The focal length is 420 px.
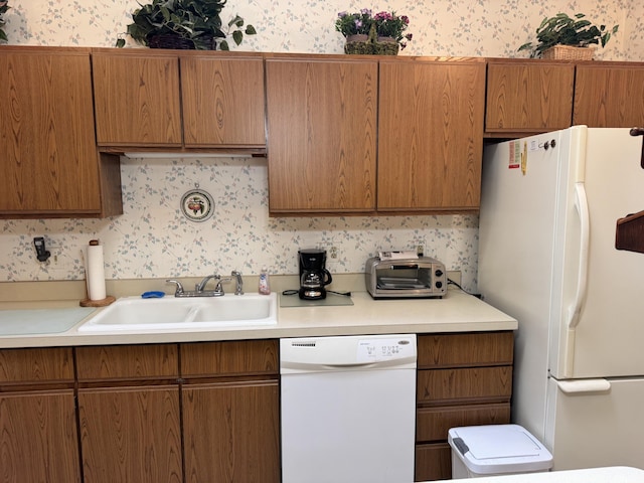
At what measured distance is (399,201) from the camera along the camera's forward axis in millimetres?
2078

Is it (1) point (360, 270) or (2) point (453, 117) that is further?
(1) point (360, 270)

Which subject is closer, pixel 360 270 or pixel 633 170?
pixel 633 170

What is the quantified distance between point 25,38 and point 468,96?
7.37ft

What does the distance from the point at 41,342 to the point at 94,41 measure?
151 cm

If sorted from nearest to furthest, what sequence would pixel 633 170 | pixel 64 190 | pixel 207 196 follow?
pixel 633 170
pixel 64 190
pixel 207 196

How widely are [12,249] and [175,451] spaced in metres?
1.41

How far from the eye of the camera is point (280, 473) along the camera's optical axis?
6.12ft

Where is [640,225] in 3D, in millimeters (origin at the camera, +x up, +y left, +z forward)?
(26, -537, 704)

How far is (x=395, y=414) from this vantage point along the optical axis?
1840 millimetres

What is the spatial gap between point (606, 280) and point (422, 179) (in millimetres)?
883

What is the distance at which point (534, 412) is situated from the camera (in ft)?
6.00

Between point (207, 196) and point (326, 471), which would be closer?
point (326, 471)

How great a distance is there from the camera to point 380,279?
232 centimetres

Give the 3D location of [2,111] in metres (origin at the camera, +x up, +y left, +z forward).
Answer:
(0.58, 1.42, 1.86)

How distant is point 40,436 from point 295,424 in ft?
3.52

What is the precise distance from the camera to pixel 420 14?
91.2 inches

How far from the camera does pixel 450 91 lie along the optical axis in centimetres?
202

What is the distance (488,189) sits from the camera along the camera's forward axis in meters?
2.24

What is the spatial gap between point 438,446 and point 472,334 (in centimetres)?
54

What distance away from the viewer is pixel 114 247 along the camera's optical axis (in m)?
2.30

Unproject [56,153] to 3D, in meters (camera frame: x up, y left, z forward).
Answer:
(0.40, 1.21, 1.91)

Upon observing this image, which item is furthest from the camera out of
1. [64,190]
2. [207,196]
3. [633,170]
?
[207,196]
